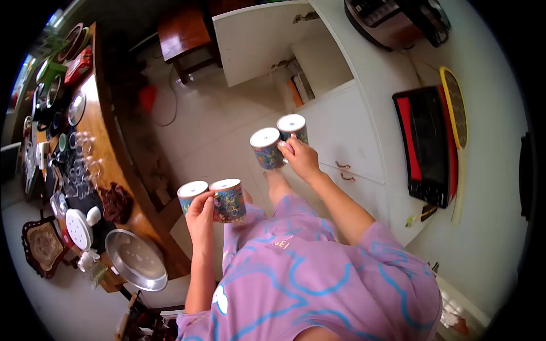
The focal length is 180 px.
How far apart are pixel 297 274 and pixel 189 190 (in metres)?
0.355

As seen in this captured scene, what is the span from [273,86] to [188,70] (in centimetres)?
61.6

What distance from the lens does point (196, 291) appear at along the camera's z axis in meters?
0.302

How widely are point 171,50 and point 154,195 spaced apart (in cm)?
74.6

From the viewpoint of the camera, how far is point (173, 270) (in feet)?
1.762

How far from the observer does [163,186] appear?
0.881 metres

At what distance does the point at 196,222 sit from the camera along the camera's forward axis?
33.8cm

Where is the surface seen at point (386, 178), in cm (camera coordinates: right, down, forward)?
(39.9, 0.8, 47.4)

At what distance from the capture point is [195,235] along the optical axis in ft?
1.080

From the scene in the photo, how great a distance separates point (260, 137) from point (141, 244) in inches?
22.04

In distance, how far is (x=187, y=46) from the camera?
0.633m

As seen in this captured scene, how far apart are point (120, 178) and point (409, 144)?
3.176ft

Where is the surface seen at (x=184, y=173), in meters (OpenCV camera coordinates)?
(-0.583, -0.016, 1.164)

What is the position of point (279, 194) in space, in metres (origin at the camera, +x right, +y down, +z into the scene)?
(0.058, 0.082, 0.768)

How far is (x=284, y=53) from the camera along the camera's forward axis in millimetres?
793

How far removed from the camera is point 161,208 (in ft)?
2.495

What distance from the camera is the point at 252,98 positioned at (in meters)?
1.153
